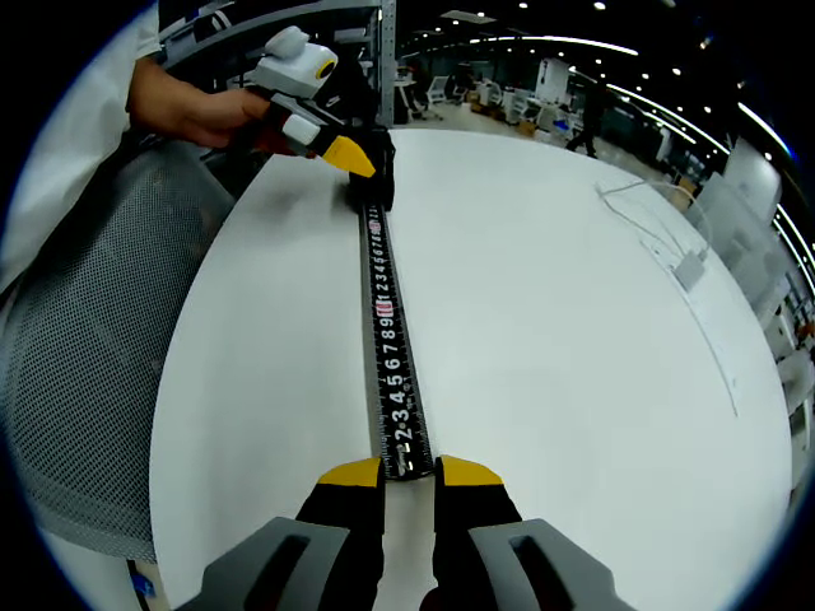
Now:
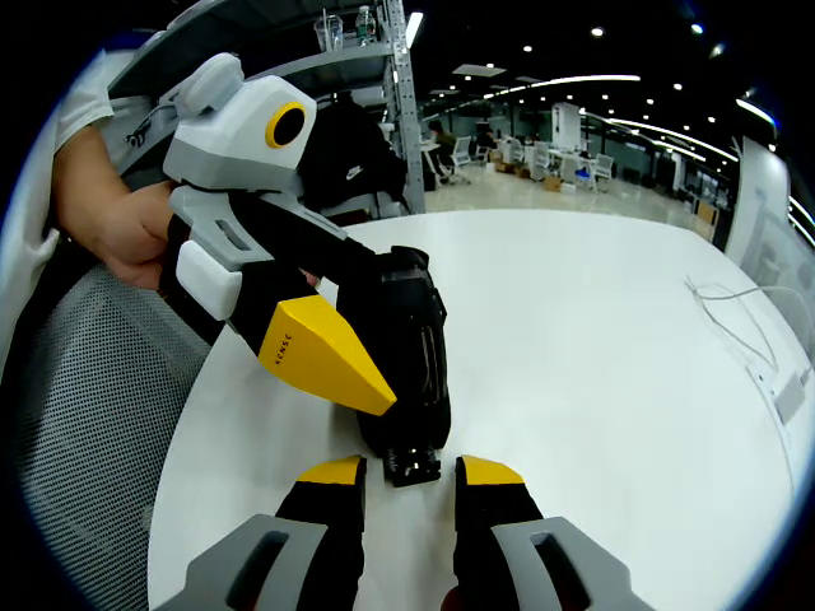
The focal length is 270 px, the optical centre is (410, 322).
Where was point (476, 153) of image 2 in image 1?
[453, 92]
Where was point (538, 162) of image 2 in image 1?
[515, 107]
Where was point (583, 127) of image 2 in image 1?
[571, 84]
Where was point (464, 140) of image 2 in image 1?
[441, 79]
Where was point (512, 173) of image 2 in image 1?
[487, 115]
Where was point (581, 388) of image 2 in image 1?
[477, 198]
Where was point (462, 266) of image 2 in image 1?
[414, 151]
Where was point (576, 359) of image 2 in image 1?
[477, 189]
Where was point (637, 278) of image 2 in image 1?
[546, 172]
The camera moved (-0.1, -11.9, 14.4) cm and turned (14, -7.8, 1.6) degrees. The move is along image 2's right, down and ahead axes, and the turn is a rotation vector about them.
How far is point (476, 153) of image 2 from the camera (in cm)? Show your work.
Match in image 1: (453, 92)
Lens distortion: too large to triangulate
Depth ~ 392.8 cm
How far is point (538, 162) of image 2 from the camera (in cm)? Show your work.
Match in image 1: (515, 107)
Lens distortion: too large to triangulate
Depth ~ 309.2 cm
